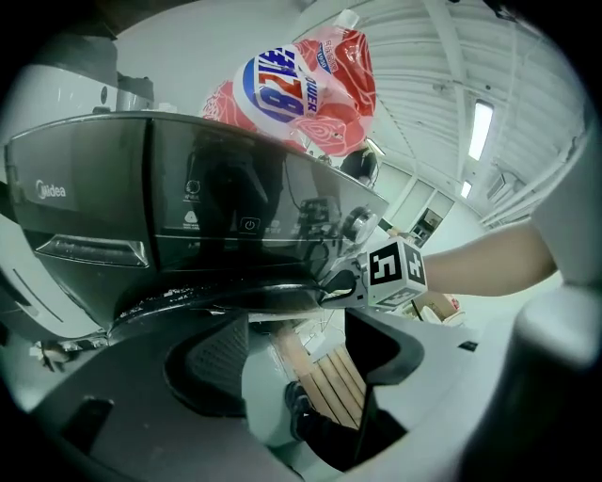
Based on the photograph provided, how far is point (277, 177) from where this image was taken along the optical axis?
0.385ft

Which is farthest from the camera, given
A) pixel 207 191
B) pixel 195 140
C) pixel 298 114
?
pixel 298 114

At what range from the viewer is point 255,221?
13.3cm

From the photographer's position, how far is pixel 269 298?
179mm

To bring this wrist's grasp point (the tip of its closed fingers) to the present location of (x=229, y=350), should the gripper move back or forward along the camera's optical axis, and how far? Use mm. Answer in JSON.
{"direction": "back", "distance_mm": 48}

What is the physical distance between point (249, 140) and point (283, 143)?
29 mm

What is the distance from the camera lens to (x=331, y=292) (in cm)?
29.7

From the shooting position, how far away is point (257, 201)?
122mm

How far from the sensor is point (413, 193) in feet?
12.70

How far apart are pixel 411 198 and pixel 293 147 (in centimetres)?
560.6

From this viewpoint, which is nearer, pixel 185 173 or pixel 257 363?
pixel 185 173

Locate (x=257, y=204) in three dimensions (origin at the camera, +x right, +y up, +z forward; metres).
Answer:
(-0.036, 0.034, 0.124)

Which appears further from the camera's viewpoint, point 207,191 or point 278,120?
point 278,120

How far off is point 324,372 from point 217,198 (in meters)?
1.07

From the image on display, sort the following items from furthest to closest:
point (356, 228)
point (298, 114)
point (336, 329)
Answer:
1. point (336, 329)
2. point (356, 228)
3. point (298, 114)

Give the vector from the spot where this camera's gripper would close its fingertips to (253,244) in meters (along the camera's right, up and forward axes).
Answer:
(-0.055, 0.051, 0.039)

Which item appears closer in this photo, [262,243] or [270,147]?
[270,147]

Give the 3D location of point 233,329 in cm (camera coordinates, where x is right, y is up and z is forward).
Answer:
(-3.5, -4.9, 6.7)

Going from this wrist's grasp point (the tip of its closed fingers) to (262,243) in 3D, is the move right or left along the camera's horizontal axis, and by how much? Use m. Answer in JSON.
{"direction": "left", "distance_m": 0.046}

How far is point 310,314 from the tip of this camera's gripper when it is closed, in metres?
0.20

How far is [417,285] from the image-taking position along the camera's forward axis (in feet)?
0.48

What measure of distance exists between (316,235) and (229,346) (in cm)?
16.1

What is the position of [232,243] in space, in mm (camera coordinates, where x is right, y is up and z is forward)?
(-64, -2, 135)

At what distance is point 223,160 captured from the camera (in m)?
0.09

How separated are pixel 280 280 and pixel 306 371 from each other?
756 mm

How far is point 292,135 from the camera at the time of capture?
0.457ft

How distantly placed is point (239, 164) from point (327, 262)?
22.0cm
